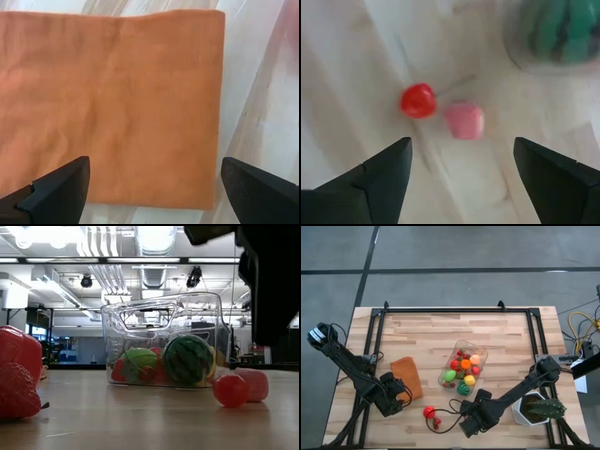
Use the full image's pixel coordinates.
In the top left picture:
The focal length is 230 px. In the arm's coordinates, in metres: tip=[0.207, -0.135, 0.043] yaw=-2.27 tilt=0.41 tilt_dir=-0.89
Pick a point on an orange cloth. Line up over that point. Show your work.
Orange cloth: pixel (66, 97)
Going straight down, the gripper lands at: (148, 159)
Offset right in the picture ~ -0.053 m
Offset up in the picture ~ 0.042 m
Picture right, in the arm's axes = (cos(yaw), sin(yaw)) = (cos(-2.27), sin(-2.27)) = (-0.644, -0.765)
Picture up, in the arm's axes = (-sin(yaw), cos(yaw)) = (0.765, -0.644)
Move = offset right * picture right + offset up * picture up = -0.053 * (-0.644, -0.765) + 0.042 * (0.765, -0.644) = (0.066, 0.013) m
New position = tip + move = (0.207, -0.135) + (0.066, 0.013) = (0.273, -0.122) m
Length of the move = sqrt(0.066**2 + 0.013**2) = 0.067 m
Lined up to begin with (within 0.02 m)? 0.067 >= 0.02, so no
